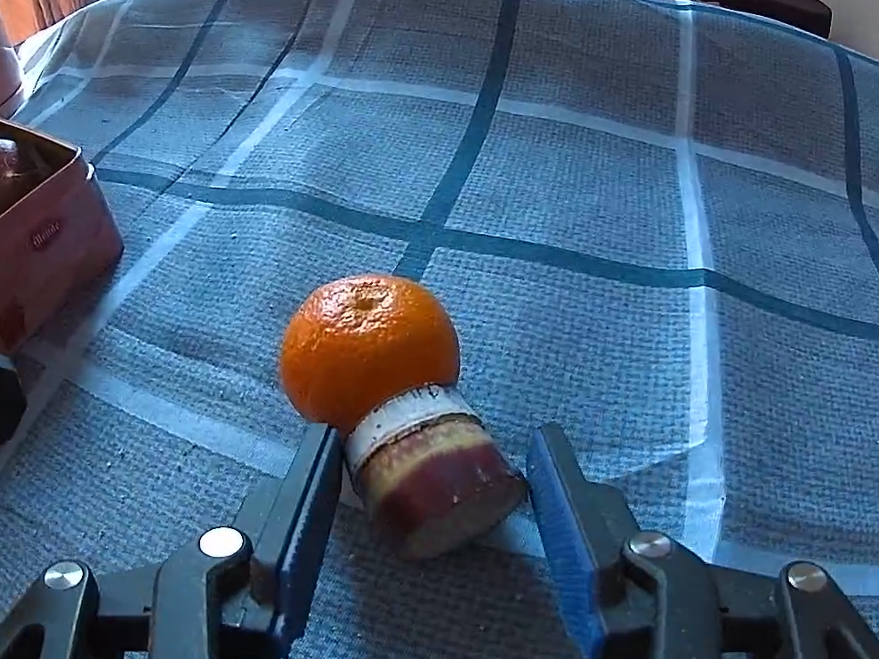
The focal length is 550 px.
**Question:** What width must the gripper clear to close on the orange at 362,341 in centimetres?
**Answer:** about 4.5 cm

**Question:** What is the distance between the camera and the blue checked cloth at 658,220 in centimetres?
**Answer:** about 20.8 cm

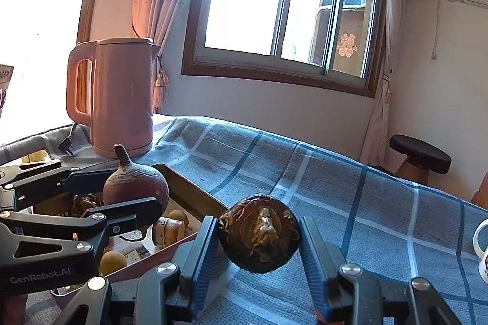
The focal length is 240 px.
**Question:** What width must the gripper clear to close on the dark wrinkled fruit at 259,230 in centimetres?
**Answer:** about 3.7 cm

**Question:** What is the distance between the camera and the pink kettle at 119,117 in centimetres?
**Answer:** about 39.5 cm

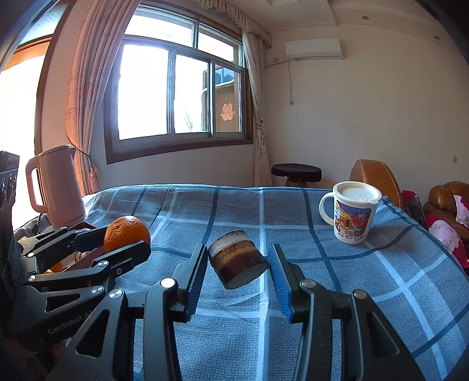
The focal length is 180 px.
**Question:** What width must the gripper clear to close on the short brown cylinder at 236,261 in centimetres?
**Answer:** about 3.0 cm

**Question:** What is the distance between the camera and the orange at 126,230 in centimetres?
**Answer:** about 12.8 cm

